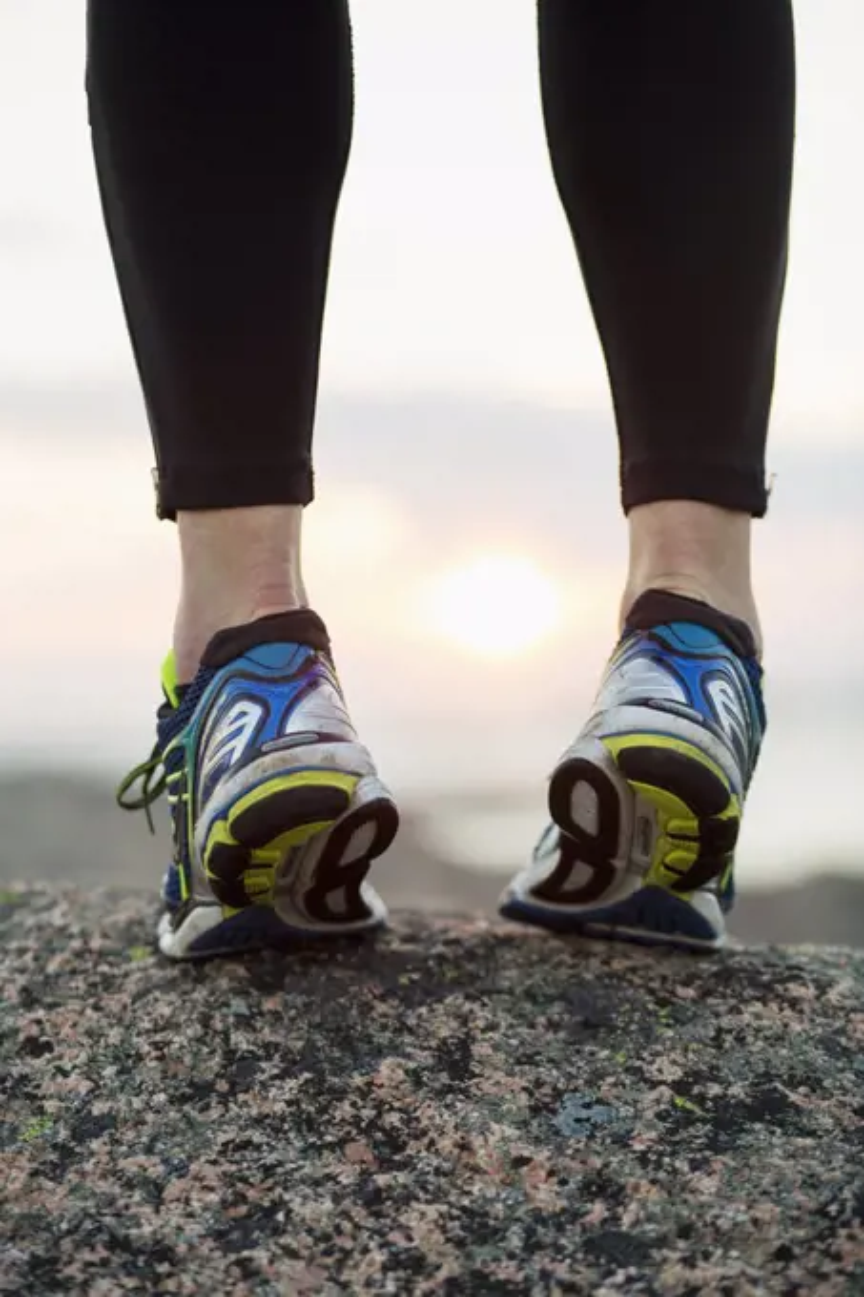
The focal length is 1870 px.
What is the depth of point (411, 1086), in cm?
85.4
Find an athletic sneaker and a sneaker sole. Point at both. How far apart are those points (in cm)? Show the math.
Athletic sneaker: pixel (655, 784), depth ≈ 91.6 cm
Sneaker sole: pixel (288, 868), depth ≈ 95.4 cm
Gap across the image ≈ 18.8 cm
Depth gap = 95.4 − 91.6 = 3.8 cm
Distance = √(gap across the image² + depth gap²) = √(18.8² + 3.8²) = 19.2 cm
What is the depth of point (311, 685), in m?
0.968
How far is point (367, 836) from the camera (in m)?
0.930
